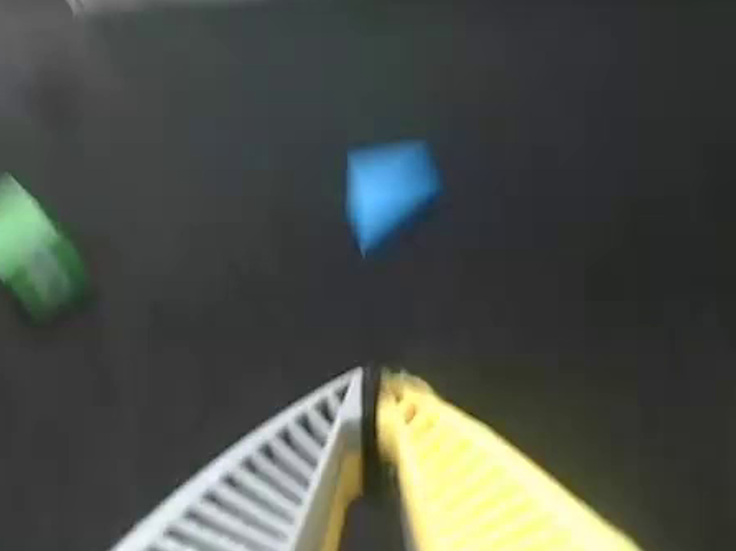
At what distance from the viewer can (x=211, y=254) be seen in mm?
308

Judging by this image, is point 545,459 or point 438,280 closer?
point 545,459

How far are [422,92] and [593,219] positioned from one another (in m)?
0.110

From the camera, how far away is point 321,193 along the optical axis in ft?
1.034

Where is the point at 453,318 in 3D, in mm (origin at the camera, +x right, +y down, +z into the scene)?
(30, 15, 259)

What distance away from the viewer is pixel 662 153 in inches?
11.06

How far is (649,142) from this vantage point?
286 millimetres

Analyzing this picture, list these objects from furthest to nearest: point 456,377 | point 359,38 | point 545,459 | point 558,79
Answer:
1. point 359,38
2. point 558,79
3. point 456,377
4. point 545,459

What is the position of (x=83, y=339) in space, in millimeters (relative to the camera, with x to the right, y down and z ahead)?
(-109, 25, 296)

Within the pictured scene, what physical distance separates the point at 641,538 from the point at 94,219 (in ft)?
0.849

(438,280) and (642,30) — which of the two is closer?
(438,280)

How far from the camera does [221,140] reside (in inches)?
13.97

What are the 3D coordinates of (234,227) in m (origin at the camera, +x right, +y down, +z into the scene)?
(-0.055, -0.020, 0.315)

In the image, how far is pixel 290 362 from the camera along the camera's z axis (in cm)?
26.4

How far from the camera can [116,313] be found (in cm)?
30.1

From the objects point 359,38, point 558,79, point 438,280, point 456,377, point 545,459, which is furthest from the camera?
point 359,38

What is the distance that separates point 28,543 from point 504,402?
158mm

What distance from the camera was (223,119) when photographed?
14.37 inches

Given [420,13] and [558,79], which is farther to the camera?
[420,13]

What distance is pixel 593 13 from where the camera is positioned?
1.129ft

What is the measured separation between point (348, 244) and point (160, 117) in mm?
144

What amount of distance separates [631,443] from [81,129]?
0.307m
